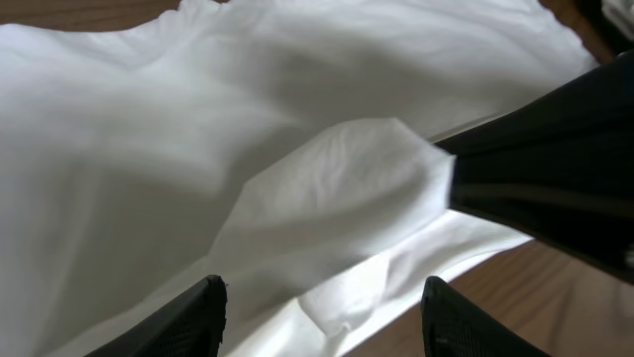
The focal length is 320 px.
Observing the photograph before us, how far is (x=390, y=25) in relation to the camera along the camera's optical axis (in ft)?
1.081

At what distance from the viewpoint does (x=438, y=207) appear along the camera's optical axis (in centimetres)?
9.3

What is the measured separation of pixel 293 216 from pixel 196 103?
0.508 ft

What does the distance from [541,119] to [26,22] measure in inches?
12.88

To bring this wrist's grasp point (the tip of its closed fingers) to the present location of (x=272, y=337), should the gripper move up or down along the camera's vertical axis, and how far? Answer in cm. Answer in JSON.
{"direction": "down", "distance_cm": 5.7}

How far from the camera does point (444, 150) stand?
98mm

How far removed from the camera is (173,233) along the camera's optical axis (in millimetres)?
201

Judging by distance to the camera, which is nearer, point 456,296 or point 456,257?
point 456,296

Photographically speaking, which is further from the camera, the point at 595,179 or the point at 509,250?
the point at 509,250

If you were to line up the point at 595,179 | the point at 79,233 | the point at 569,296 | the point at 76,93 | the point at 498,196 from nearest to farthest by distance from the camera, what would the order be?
the point at 595,179 → the point at 498,196 → the point at 79,233 → the point at 76,93 → the point at 569,296

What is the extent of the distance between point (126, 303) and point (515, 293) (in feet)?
0.883

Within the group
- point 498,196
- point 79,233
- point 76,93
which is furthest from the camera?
point 76,93

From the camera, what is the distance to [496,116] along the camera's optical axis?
12.43 inches

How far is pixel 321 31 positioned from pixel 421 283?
0.775ft

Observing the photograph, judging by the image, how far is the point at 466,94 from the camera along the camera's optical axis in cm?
31.7

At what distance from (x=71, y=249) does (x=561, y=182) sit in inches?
9.10

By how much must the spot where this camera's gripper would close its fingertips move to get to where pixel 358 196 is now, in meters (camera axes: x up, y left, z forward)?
(0.028, -0.014, 0.014)

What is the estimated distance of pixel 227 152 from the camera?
0.760 ft

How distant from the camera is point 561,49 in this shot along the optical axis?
39.2 centimetres

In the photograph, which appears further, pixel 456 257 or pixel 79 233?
pixel 456 257

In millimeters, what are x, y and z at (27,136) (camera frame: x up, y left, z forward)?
(27, 185, 201)

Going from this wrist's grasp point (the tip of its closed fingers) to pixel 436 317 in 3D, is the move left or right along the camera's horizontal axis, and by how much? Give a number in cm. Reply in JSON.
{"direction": "right", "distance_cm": 3.1}

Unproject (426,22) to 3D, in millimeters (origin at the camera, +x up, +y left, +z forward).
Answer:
(170, -116, 346)

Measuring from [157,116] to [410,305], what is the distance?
0.222 m

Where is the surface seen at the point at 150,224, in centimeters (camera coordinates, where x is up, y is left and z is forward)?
(-2.8, 10.6, 20.0)

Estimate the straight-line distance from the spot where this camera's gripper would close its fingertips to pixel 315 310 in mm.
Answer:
66

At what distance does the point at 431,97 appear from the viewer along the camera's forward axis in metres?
0.304
